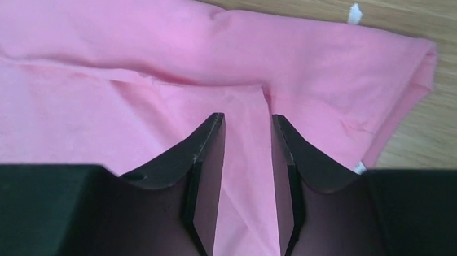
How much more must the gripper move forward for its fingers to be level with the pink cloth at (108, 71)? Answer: about 0.139 m
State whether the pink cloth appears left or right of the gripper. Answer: left
